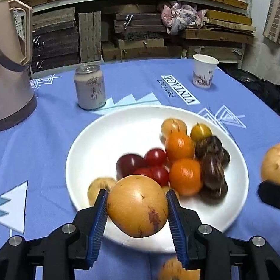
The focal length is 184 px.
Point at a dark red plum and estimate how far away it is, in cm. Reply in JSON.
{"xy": [129, 164], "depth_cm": 22.9}
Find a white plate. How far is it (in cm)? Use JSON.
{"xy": [94, 150], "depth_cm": 28.3}
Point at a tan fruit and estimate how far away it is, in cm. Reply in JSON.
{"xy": [176, 277], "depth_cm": 14.2}
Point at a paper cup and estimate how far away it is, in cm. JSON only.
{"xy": [203, 70], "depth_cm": 44.0}
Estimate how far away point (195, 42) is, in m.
1.205
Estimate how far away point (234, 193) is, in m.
0.219
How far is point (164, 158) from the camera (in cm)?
25.0
